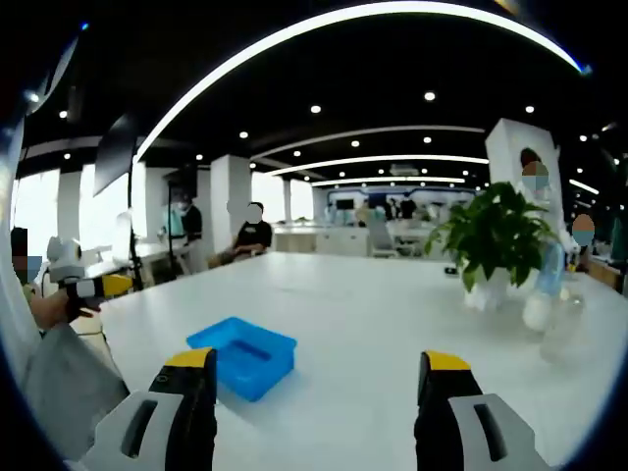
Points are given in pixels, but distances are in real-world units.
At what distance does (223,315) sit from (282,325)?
17.4cm

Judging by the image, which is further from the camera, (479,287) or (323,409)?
(479,287)

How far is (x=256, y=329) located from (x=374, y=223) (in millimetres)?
2030

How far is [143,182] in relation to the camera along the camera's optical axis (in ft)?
9.337

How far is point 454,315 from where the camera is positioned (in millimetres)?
423

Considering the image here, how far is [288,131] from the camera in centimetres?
322.8

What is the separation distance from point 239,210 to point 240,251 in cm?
191.1

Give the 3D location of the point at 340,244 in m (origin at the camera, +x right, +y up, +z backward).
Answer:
(0.321, 0.089, -2.827)

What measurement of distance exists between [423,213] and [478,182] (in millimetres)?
1782

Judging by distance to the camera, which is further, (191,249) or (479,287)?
(191,249)

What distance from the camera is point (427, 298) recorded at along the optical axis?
549mm

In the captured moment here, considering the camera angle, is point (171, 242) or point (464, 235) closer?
point (464, 235)

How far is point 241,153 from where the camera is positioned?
3650mm

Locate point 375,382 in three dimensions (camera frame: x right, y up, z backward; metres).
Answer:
(0.090, -0.201, -0.264)

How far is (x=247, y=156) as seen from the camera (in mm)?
3810

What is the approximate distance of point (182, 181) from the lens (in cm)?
155.1

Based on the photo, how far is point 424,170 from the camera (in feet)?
14.371

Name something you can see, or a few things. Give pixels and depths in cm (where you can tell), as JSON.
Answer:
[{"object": "plant", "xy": [496, 235]}, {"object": "container", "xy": [242, 354], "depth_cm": 33.5}]
